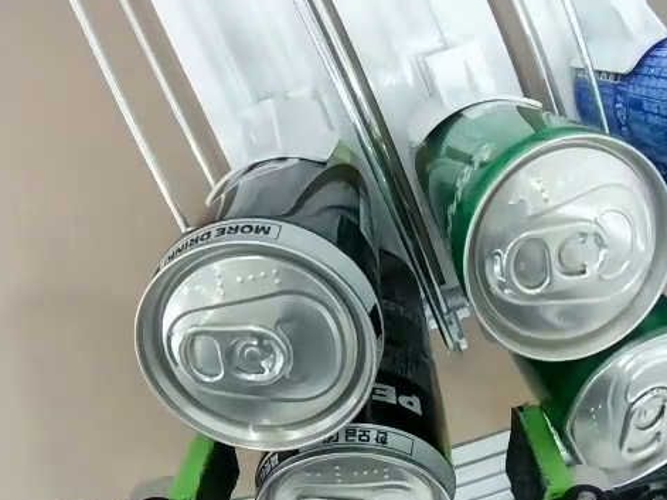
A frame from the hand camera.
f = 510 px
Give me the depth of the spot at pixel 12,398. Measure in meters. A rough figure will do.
0.31
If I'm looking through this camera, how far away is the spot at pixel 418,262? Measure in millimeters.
243
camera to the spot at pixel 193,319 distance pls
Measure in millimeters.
107
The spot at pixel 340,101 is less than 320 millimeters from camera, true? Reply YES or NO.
YES
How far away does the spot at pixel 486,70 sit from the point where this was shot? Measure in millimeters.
208
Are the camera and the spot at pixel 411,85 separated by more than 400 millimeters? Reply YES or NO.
NO
